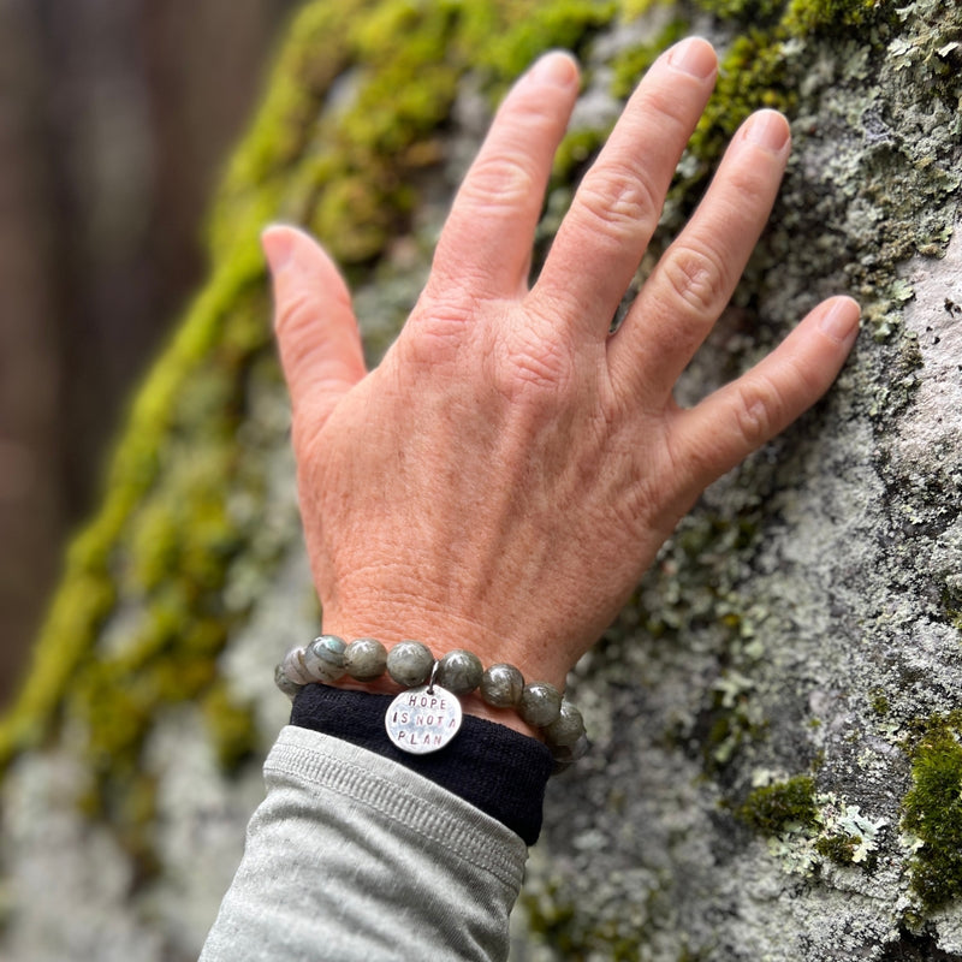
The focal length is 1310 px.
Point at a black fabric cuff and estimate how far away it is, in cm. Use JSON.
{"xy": [455, 766], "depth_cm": 30.5}
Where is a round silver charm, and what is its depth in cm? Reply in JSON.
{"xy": [423, 719], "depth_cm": 30.9}
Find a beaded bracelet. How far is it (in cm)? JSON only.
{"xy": [435, 693], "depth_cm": 31.4}
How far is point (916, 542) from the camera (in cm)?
32.9
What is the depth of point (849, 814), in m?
0.327
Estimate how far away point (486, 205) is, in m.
0.353
